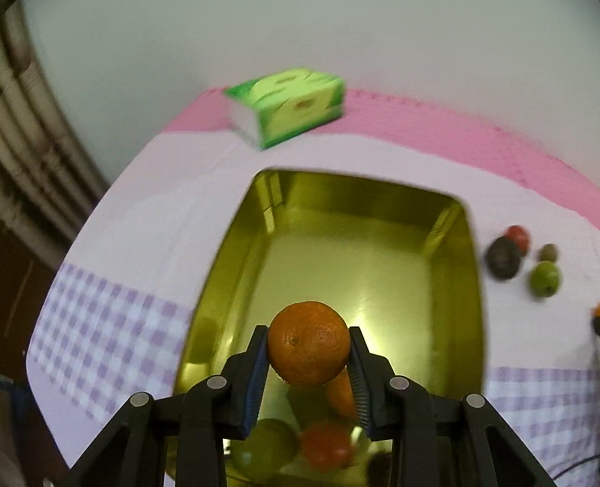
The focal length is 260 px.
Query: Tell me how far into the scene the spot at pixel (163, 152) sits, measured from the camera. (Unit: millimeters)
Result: 326 mm
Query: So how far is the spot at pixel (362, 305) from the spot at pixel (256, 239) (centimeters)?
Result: 10.2 cm
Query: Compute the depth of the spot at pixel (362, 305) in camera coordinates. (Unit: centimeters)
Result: 18.7 cm
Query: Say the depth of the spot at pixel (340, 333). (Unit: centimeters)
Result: 10.3 cm
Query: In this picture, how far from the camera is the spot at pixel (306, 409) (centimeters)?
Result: 14.7 cm
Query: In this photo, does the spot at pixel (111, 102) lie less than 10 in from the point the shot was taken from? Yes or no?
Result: No
